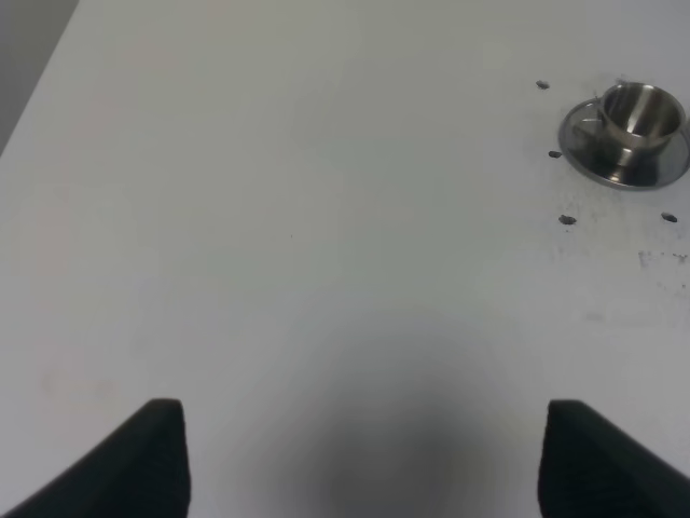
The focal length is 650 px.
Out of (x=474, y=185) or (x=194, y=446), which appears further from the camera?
(x=474, y=185)

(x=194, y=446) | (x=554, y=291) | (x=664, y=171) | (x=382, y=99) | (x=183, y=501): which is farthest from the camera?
(x=382, y=99)

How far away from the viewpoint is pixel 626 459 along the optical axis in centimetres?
9.7

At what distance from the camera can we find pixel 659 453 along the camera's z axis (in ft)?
1.21

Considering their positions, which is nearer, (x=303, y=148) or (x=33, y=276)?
(x=33, y=276)

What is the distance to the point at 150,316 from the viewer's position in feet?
1.36

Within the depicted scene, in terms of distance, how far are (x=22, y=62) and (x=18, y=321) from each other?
0.25m

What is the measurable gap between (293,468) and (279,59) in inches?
13.51

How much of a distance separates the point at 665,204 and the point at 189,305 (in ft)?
1.11

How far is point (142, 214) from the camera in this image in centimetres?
45.9

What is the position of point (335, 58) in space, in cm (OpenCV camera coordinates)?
(-1.3, -17.3, 55.5)

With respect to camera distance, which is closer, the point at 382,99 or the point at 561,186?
the point at 561,186

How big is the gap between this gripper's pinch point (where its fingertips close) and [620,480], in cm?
4.6

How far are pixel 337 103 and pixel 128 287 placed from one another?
0.22m

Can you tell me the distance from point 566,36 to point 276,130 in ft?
0.89

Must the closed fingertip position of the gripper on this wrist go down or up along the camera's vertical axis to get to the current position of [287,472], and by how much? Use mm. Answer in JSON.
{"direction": "down", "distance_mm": 85}

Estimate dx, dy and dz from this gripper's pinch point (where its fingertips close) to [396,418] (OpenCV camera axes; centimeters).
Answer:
(2.3, 6.0, 25.6)

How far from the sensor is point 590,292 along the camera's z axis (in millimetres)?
429

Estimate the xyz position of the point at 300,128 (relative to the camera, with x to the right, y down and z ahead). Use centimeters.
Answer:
(-3.9, -10.4, 50.8)

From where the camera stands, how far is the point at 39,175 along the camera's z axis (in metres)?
0.48

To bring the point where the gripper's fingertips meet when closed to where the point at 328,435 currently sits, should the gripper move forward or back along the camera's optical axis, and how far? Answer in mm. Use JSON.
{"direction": "forward", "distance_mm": 249}

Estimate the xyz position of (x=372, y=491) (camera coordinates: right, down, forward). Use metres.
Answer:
(0.012, 0.124, 0.356)

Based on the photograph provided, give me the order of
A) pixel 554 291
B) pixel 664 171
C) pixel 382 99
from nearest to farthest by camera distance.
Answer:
pixel 554 291
pixel 664 171
pixel 382 99

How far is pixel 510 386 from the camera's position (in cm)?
39.1

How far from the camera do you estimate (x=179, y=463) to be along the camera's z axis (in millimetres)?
116

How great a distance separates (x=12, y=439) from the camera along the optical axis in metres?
0.37

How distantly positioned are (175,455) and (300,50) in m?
0.49
